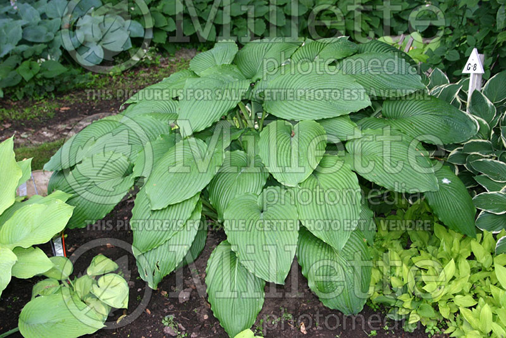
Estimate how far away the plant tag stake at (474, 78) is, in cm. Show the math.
Endpoints: (478, 51), (467, 107)
Physical size ~ 27.6 cm
Size in pixels = sqrt((478 - 467)**2 + (107 - 51)**2) = 57 px
Focal length ~ 440 px
Distance = focal length * physical size / size in pixels = 440 * 27.6 / 57 = 213.1 cm
